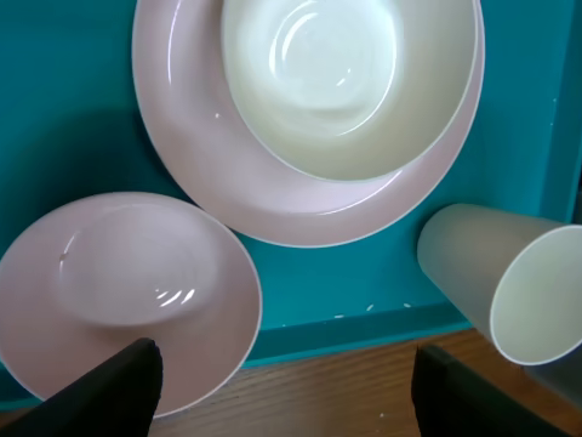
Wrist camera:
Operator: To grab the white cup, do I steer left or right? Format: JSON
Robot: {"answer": "right"}
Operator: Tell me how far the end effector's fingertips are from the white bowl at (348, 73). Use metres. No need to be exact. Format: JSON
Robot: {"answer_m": 0.17}
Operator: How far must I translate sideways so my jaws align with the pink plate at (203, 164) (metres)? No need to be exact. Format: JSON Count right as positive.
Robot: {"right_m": -0.04}
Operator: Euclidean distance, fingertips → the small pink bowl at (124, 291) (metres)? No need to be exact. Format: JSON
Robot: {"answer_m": 0.15}
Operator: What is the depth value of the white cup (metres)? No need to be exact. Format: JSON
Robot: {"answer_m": 0.22}
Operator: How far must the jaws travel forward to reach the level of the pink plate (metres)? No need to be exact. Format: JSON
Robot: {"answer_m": 0.13}
